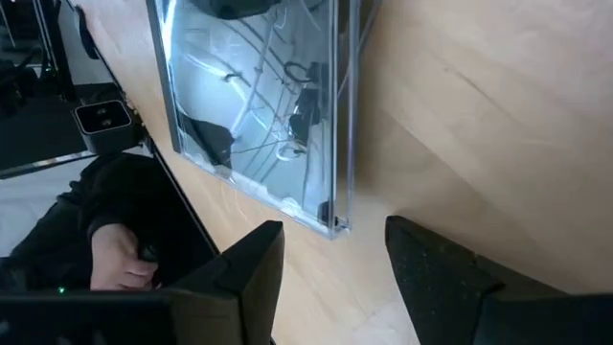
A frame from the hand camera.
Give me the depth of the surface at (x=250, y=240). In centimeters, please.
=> 8.4 cm
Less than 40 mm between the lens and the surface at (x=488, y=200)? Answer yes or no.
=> No
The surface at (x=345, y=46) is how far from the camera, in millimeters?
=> 85 mm
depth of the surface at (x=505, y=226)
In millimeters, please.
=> 74 mm
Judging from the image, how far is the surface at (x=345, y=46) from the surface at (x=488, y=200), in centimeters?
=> 5.4 cm
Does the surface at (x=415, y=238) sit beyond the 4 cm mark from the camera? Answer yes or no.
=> Yes
